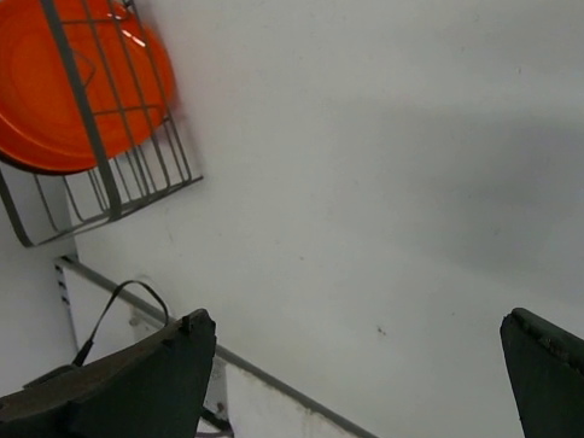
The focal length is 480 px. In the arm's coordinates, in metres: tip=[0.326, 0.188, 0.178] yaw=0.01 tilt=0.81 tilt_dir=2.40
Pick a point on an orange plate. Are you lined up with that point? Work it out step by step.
Orange plate: pixel (21, 73)
Spot straight below the gripper: (542, 204)
Gap right in the picture ~ -0.407 m
Gap up in the picture ~ 0.082 m
Picture right, in the arm's axes = (cos(yaw), sin(yaw)) = (cos(0.01), sin(0.01)) = (1.000, 0.010)
Picture up, in the arm's axes = (-sin(yaw), cos(yaw)) = (-0.010, 1.000)
Move = gap right * picture right + gap up * picture up = -0.407 * (1.000, 0.010) + 0.082 * (-0.010, 1.000) = (-0.408, 0.078) m
New position = tip + move = (0.326, 0.188) + (-0.408, 0.078) = (-0.082, 0.266) m
Length of the move = sqrt((-0.408)**2 + 0.078**2) = 0.415 m
Lined up (within 0.02 m)? 0.415 >= 0.02, so no
